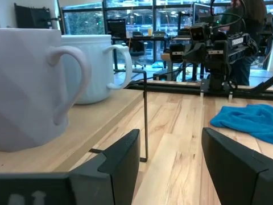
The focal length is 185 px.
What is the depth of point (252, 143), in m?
0.424
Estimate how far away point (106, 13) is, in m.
4.416
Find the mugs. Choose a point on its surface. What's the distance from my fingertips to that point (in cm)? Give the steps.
Where the fingertips would meet: at (170, 137), depth ≈ 11.0 cm
Mugs: at (21, 85), depth ≈ 14.0 cm
Ahead = object depth − fingertip depth = 14.0 − 11.0 = 3.0 cm
Right of the fingertips ≈ -11.1 cm
Down from the fingertips ≈ -3.4 cm
Total distance = √(ahead² + right² + down²) = √(3.0² + (-11.1)² + (-3.4)²) = 12.0 cm
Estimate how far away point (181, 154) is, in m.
0.391
